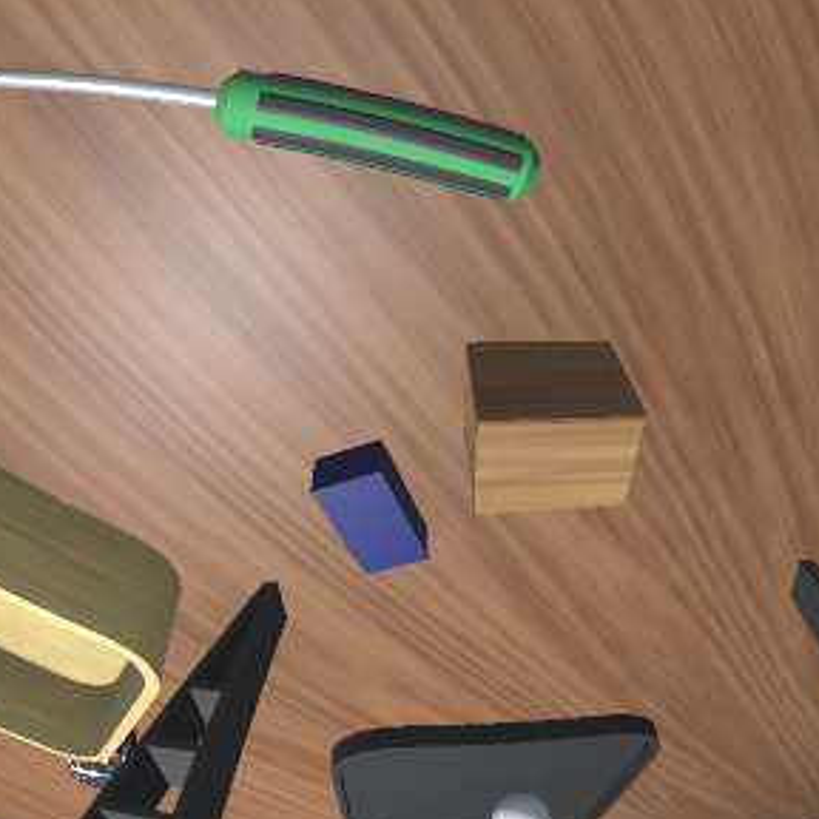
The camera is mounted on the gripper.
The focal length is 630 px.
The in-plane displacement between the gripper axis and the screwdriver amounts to four centimetres left and nine centimetres up.
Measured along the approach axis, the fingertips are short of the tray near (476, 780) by fifteen centimetres.
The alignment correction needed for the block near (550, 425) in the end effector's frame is zero centimetres right and two centimetres up.
